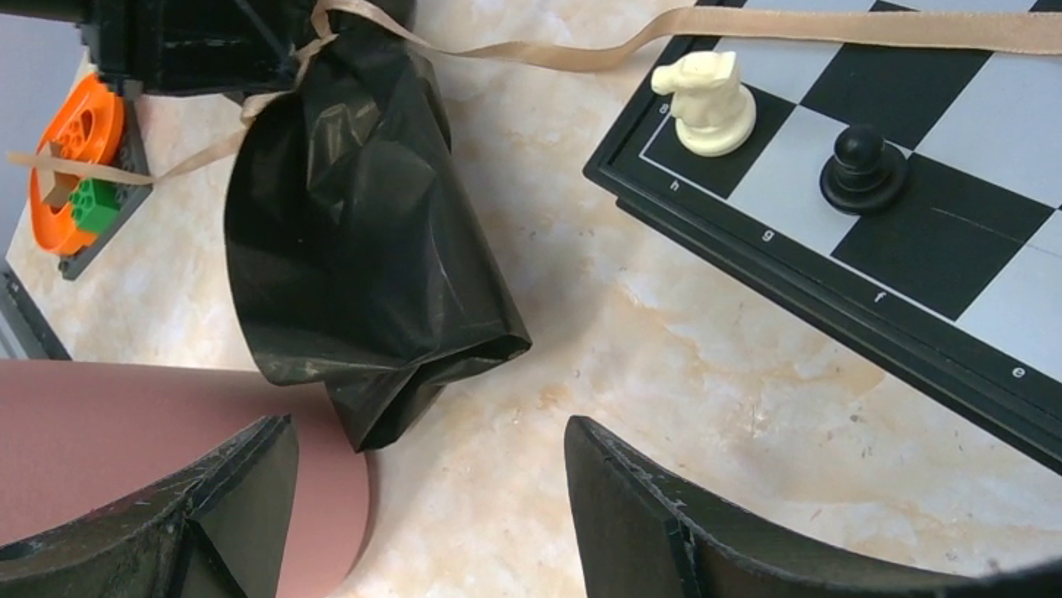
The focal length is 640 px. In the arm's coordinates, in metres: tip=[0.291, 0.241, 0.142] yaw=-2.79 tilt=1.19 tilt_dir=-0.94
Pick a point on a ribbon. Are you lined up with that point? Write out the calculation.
Ribbon: at (526, 49)
Spot straight below the gripper: (614, 456)
Error right in the image ~ -0.027 m
Error up in the image ~ 0.194 m
Image right, in the arm's axes = (cos(yaw), sin(yaw)) = (cos(-2.79), sin(-2.79)) = (-0.939, -0.344)
Image up, in the arm's axes = (-sin(yaw), cos(yaw)) = (0.344, -0.939)
Move = error right * image right + error up * image up = -0.027 * (-0.939, -0.344) + 0.194 * (0.344, -0.939) = (0.092, -0.173) m
Target = tip + move = (0.291, 0.241) + (0.092, -0.173) = (0.383, 0.068) m
Distance to move = sqrt(0.092**2 + (-0.173)**2) = 0.196 m
Lined up (within 0.02 m)? 0.196 >= 0.02, so no
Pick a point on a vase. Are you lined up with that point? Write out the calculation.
Vase: at (43, 456)
Spot straight below the gripper: (614, 456)
Error right in the image ~ -0.138 m
Error up in the image ~ -0.003 m
Image right, in the arm's axes = (cos(yaw), sin(yaw)) = (cos(-2.79), sin(-2.79)) = (-0.939, -0.344)
Image up, in the arm's axes = (-sin(yaw), cos(yaw)) = (0.344, -0.939)
Move = error right * image right + error up * image up = -0.138 * (-0.939, -0.344) + (-0.003) * (0.344, -0.939) = (0.129, 0.050) m
Target = tip + move = (0.291, 0.241) + (0.129, 0.050) = (0.420, 0.291) m
Distance to move = sqrt(0.129**2 + 0.050**2) = 0.138 m
Lined up (within 0.02 m)? 0.138 >= 0.02, so no
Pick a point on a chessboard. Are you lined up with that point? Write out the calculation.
Chessboard: at (775, 267)
Spot straight below the gripper: (614, 456)
Error right in the image ~ 0.070 m
Error up in the image ~ 0.053 m
Image right, in the arm's axes = (cos(yaw), sin(yaw)) = (cos(-2.79), sin(-2.79)) = (-0.939, -0.344)
Image up, in the arm's axes = (-sin(yaw), cos(yaw)) = (0.344, -0.939)
Move = error right * image right + error up * image up = 0.070 * (-0.939, -0.344) + 0.053 * (0.344, -0.939) = (-0.047, -0.074) m
Target = tip + move = (0.291, 0.241) + (-0.047, -0.074) = (0.244, 0.167) m
Distance to move = sqrt((-0.047)**2 + (-0.074)**2) = 0.088 m
Lined up (within 0.02 m)? 0.088 >= 0.02, so no
